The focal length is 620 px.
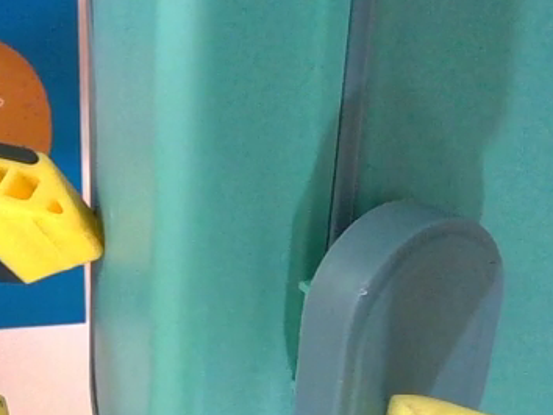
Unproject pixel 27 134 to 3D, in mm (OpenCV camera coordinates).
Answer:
(-259, -76, 611)

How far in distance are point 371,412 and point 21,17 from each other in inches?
24.31

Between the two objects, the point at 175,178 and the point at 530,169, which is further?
the point at 530,169

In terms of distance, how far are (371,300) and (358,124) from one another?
1.08 inches

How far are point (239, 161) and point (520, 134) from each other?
0.053 m

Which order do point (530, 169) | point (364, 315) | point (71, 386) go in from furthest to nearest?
point (71, 386)
point (530, 169)
point (364, 315)

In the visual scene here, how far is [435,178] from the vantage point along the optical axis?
10.7cm

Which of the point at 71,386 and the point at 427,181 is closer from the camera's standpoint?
the point at 427,181

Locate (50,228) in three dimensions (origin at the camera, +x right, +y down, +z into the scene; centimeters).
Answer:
(-7.3, 0.7, 19.0)

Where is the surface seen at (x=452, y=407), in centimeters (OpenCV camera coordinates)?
(2.4, 2.8, 8.9)

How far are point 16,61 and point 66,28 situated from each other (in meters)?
0.062

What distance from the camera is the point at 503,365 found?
0.416 feet

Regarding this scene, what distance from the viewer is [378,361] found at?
0.092m

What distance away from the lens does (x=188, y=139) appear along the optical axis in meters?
0.092

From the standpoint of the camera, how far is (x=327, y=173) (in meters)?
0.098

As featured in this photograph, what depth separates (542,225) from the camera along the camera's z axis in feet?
0.402

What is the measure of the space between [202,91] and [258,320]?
3.8cm

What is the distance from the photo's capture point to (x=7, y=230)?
199 millimetres

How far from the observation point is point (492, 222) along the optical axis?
0.116 m

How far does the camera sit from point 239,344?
0.331ft

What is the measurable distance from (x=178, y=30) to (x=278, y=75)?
16 mm

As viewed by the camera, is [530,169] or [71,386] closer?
[530,169]

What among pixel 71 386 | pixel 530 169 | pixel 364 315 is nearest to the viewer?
pixel 364 315
